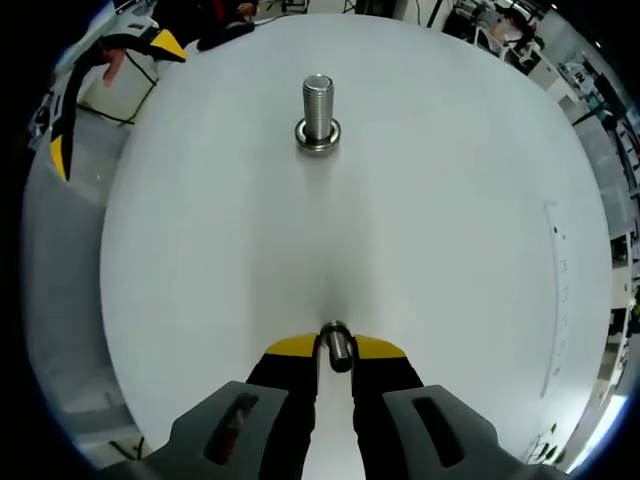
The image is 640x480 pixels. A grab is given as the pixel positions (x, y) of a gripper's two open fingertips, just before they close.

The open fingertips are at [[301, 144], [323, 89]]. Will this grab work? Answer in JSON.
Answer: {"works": true}

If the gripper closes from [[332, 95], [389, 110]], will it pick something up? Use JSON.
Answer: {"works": false, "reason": "slips"}

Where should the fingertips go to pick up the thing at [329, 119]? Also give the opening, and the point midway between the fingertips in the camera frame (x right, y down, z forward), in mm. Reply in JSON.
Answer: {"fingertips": [[281, 102], [354, 138]], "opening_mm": 64, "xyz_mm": [-8, -88, 127]}

